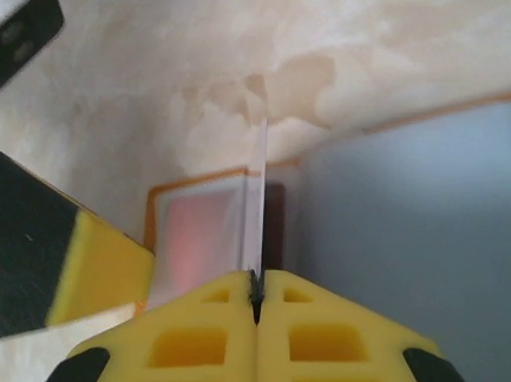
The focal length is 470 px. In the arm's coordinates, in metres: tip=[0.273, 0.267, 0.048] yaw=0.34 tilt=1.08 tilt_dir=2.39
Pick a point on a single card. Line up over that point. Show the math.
Single card: at (259, 189)
Where the gripper would land: (351, 306)
Offset right in the image ≈ -0.027 m
Offset up in the image ≈ 0.036 m
Image right, in the arm's axes = (cos(yaw), sin(yaw)) = (cos(0.34), sin(0.34)) = (0.943, 0.333)
Image up, in the arm's axes = (-sin(yaw), cos(yaw)) = (-0.333, 0.943)
Move = offset right · image right + offset up · image up = -0.027 · (0.943, 0.333) + 0.036 · (-0.333, 0.943) = (-0.037, 0.025) m
Target = tip + move = (0.273, 0.267) + (-0.037, 0.025) = (0.236, 0.292) m
Length of the move = √((-0.037)² + 0.025²) = 0.045 m
Lined up to begin with (within 0.02 m)? 0.045 ≥ 0.02, so no
